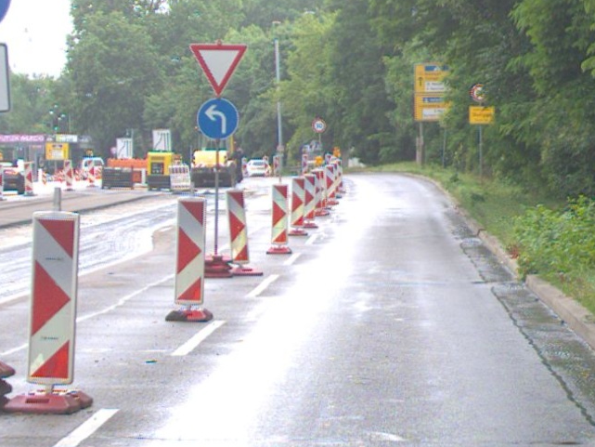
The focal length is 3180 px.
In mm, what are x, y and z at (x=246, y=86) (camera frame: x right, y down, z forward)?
(-727, -1931, 45518)

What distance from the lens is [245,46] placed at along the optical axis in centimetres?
4549

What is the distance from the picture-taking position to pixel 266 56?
149 feet

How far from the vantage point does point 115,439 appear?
18.4m

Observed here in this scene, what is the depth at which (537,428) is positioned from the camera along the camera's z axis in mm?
19623

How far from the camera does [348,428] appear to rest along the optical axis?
1943 cm

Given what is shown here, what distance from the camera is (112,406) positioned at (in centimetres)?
2031

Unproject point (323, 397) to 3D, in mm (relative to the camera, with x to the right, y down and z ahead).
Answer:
(181, 1196, 22086)

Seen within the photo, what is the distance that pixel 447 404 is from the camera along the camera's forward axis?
2136cm

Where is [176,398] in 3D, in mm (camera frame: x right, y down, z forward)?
(-823, 1185, 21826)

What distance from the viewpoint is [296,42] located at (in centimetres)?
4547

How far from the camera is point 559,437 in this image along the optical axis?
18784mm
